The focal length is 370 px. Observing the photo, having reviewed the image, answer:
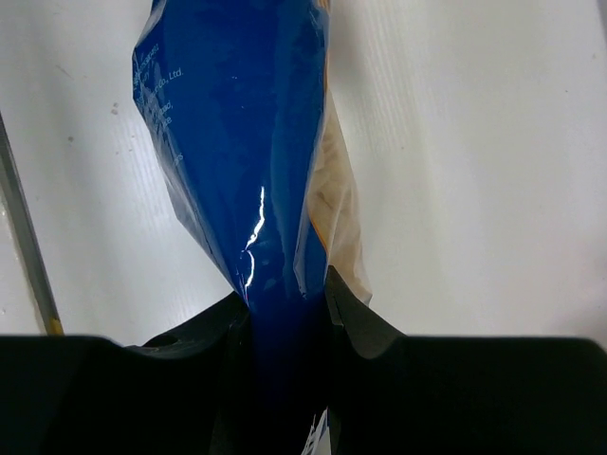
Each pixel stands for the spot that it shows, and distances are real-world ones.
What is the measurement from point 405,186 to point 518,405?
0.861ft

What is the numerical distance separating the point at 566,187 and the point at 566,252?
0.051m

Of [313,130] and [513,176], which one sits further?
[513,176]

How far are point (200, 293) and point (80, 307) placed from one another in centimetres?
9.4

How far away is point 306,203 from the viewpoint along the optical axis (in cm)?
11.3

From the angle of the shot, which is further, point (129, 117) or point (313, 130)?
point (129, 117)

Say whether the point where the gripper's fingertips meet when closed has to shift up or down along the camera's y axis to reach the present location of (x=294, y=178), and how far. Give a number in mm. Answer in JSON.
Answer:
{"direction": "up", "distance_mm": 32}

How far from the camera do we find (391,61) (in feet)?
0.903

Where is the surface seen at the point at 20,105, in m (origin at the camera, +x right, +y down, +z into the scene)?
(-0.215, -0.088, 0.272)

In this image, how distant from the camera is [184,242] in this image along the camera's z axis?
283 mm

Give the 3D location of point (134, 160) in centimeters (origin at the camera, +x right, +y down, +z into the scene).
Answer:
(-13.3, -4.8, 27.7)

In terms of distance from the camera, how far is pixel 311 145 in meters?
0.115

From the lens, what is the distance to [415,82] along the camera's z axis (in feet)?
0.909

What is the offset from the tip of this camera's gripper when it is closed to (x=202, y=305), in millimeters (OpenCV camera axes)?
(-79, 43, 138)

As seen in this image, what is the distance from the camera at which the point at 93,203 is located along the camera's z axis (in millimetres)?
279

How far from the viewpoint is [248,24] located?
11.4 centimetres

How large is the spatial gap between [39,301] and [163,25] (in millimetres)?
259

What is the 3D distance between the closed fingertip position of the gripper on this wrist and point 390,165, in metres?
0.161

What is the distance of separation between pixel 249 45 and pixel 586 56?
0.290 meters

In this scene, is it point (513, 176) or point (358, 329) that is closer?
point (358, 329)

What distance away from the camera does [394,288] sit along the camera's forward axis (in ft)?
0.950

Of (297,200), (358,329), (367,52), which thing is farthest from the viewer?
(367,52)

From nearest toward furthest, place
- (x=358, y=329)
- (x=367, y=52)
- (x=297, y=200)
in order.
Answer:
(x=358, y=329) < (x=297, y=200) < (x=367, y=52)

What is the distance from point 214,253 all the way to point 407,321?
222 mm

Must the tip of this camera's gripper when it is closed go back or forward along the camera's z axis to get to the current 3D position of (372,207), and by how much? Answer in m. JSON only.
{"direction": "forward", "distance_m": 0.135}

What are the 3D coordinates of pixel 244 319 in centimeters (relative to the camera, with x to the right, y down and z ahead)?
(-1.6, 2.3, 8.9)

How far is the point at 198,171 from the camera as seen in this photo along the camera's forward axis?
0.107 metres
